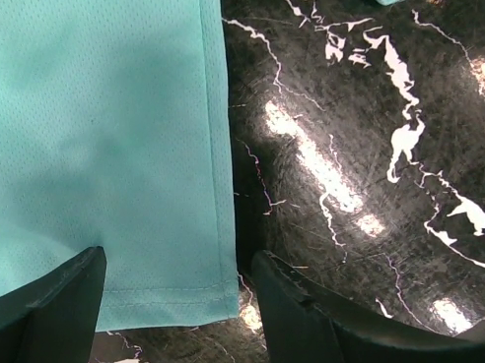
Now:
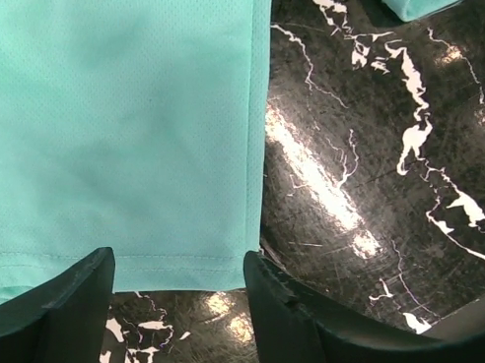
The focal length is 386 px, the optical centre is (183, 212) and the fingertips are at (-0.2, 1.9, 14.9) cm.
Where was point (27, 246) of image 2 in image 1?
out of view
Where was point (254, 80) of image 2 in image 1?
[211, 86]
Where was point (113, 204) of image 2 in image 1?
[67, 238]
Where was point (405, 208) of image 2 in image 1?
[400, 219]
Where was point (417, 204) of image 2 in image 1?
[413, 214]
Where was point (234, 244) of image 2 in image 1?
[207, 272]
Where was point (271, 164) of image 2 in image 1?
[242, 181]
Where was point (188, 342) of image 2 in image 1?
out of view
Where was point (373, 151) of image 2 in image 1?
[358, 157]
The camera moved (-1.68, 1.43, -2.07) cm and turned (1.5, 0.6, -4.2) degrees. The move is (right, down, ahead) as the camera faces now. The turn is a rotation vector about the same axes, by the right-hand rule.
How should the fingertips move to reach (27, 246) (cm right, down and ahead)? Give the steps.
Same point in image 1: out of view, so can't triangulate
Estimated depth ≈ 17.6 cm
Right of the camera = (x − centre x) × depth ÷ focal length = (27 − 183) × 17.6 ÷ 386 = -7.1 cm
Down from the camera = (y − centre y) × depth ÷ focal length = (246 − 212) × 17.6 ÷ 386 = 1.6 cm
Offset = (right, down, depth) − fingertips = (-7.1, 1.6, 17.6) − (-0.2, 1.9, 14.9) = (-6.9, -0.3, 2.7) cm
Is that point where the fingertips would close? no
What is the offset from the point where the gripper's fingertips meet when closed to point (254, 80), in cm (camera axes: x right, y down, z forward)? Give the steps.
Same point in image 1: (211, 86)
Lens distortion: small
Without the rotation = (211, 86) rotated by (-1.5, -0.6, 4.2) degrees = (215, 99)
Shift in x = 215 − 254 = -39 px
Pixels from centre = 215 − 183 = 32 px
Depth = (focal length × move right − pixels from centre × move ahead) ÷ shift = (386 × (-1.68) − 32 × (-2.07)) ÷ (-39) = (-648.48 − (-66.24)) ÷ (-39) = -582.24 ÷ (-39) = 14.9 cm
Right of the camera = (x − centre x) × depth ÷ focal length = (254 − 183) × 14.9 ÷ 386 = 2.7 cm
Down from the camera = (y − centre y) × depth ÷ focal length = (80 − 212) × 14.9 ÷ 386 = -5.1 cm
Offset = (right, down, depth) − fingertips = (2.7, -5.1, 14.9) − (-0.2, 1.9, 14.9) = (2.9, -7.0, 0.0) cm
Is that point where the fingertips would close? no
